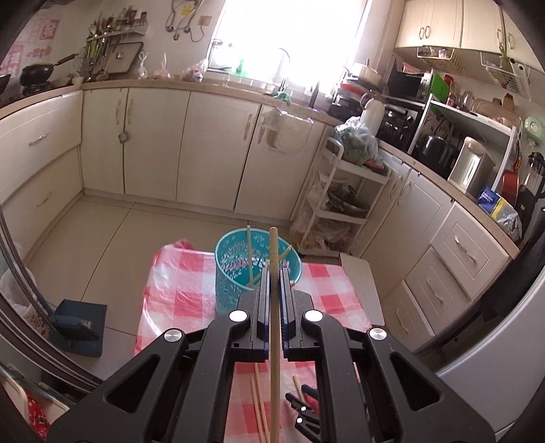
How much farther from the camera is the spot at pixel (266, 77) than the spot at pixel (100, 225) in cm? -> Around 41.5 cm, I think.
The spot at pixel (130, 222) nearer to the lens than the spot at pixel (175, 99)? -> Nope.
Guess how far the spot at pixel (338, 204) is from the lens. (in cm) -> Maybe 109.1 cm.
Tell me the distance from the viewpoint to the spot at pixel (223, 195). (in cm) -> The depth is 123.0 cm.
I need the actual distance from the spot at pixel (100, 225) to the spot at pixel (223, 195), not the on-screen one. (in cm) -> Looks like 79.3 cm.
